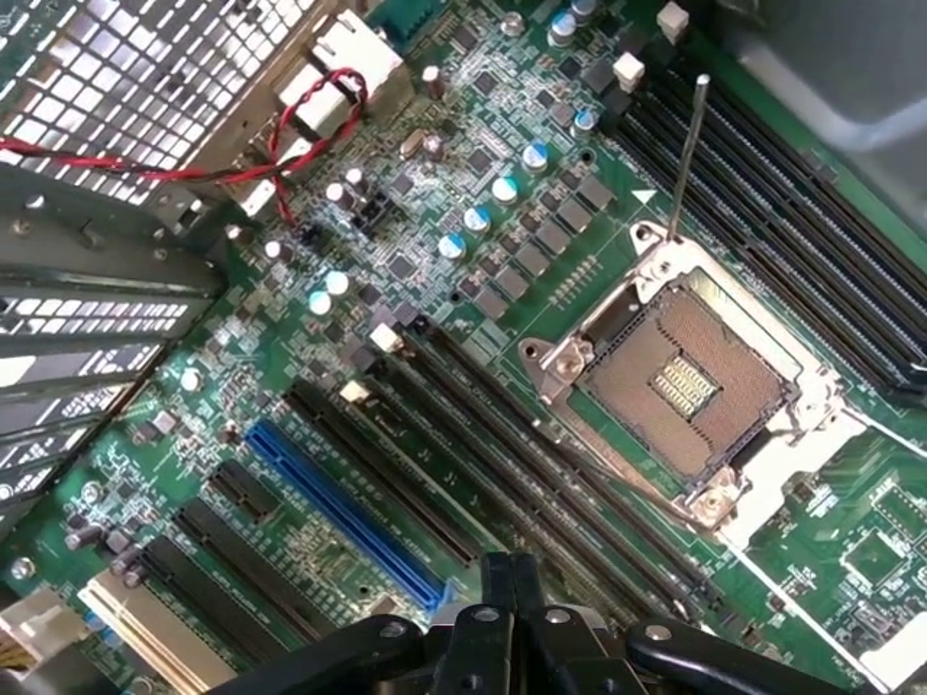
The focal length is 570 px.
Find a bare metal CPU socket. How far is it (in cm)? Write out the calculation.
Pixel: (677, 377)
Opposite edges: (626, 328), (745, 443)
Span in the image = sqrt((745 - 626)**2 + (443 - 328)**2) = 165 px
Real span ~ 5.8 cm
Depth = focal length * real span / span in the image = 570 * 5.8 / 165 = 20.0 cm
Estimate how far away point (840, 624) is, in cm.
20.3
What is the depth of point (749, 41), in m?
0.18
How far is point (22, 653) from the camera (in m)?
0.19
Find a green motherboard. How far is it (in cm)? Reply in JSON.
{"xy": [829, 579], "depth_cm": 20.2}
